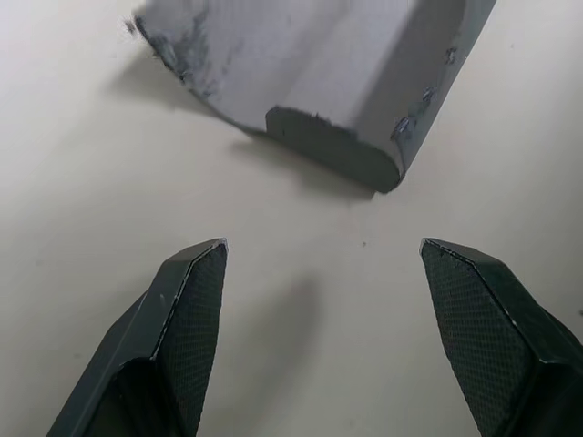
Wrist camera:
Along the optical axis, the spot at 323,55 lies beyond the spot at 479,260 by 3.8 inches.
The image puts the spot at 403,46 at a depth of 6.5 inches.
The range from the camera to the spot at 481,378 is 2.8 inches.
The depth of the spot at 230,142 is 6.2 inches.
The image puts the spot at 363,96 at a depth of 6.5 inches.
